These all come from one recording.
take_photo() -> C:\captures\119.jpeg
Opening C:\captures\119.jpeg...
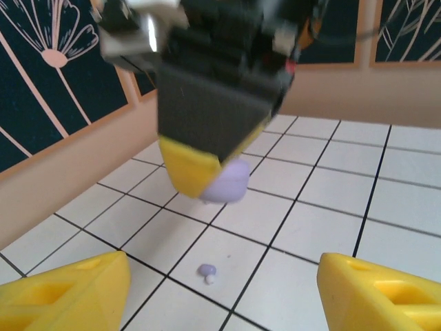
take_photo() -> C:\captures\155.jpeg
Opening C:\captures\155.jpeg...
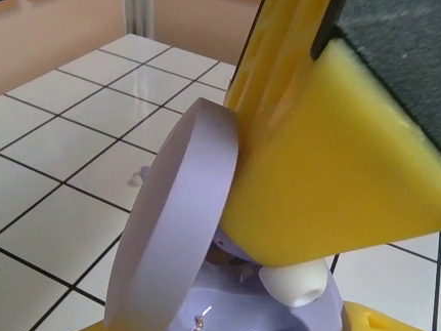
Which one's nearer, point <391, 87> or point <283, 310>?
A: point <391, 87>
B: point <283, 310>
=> A
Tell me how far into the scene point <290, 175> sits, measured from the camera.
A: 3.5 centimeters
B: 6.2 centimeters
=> B
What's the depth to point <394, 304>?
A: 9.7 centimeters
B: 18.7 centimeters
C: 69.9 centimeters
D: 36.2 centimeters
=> D
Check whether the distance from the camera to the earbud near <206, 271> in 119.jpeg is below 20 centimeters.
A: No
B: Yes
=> A
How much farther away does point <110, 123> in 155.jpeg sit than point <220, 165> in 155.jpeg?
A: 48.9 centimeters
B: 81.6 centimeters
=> A
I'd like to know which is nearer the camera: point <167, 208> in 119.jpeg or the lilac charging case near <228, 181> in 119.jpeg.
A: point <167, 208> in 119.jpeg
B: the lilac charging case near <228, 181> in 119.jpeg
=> B
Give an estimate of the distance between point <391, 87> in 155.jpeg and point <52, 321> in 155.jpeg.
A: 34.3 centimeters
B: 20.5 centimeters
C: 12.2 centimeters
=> A
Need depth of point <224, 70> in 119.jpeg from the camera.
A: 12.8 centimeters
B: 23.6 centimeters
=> A
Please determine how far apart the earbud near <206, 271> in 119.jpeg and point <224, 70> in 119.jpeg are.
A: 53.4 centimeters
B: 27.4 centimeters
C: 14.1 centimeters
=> B
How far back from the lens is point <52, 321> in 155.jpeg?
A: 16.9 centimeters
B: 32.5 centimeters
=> B
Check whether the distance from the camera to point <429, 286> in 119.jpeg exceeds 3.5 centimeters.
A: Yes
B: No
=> A
